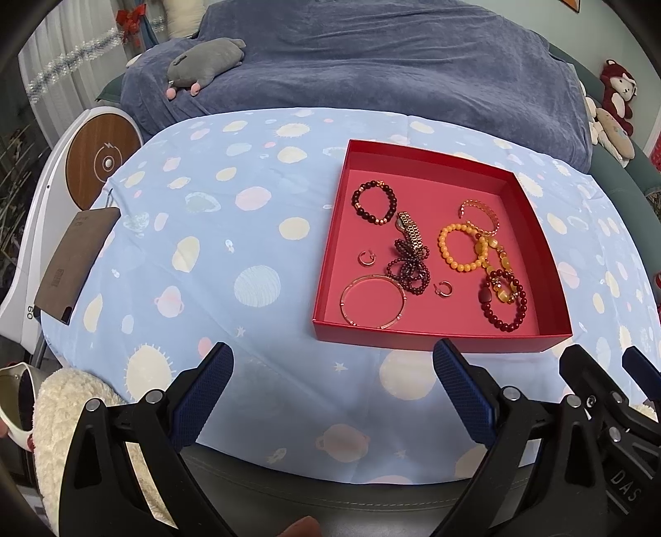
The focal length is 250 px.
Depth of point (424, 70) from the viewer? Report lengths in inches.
Roughly 31.8 in from the viewpoint.
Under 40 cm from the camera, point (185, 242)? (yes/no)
yes
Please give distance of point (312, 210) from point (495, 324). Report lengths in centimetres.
Approximately 23.6 cm.
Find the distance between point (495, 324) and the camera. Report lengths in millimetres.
Somewhere near 209 mm.
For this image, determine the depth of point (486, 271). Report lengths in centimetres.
24.0 cm, roughly.
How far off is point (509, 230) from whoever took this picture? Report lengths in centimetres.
Estimated at 27.4 cm.
